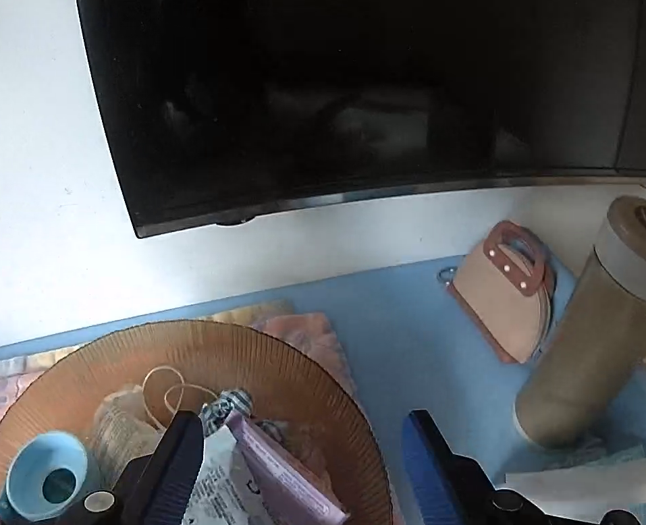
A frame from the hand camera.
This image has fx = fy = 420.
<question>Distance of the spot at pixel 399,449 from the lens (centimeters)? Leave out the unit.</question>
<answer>28.1</answer>
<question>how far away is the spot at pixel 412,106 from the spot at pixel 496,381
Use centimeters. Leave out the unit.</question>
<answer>23.7</answer>
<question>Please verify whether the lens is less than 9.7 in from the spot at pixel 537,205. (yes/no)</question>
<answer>no</answer>
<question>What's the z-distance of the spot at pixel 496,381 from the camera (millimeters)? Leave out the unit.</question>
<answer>329</answer>
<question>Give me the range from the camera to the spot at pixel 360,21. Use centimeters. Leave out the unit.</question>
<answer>19.4</answer>
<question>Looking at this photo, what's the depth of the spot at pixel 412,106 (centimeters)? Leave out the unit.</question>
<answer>23.2</answer>
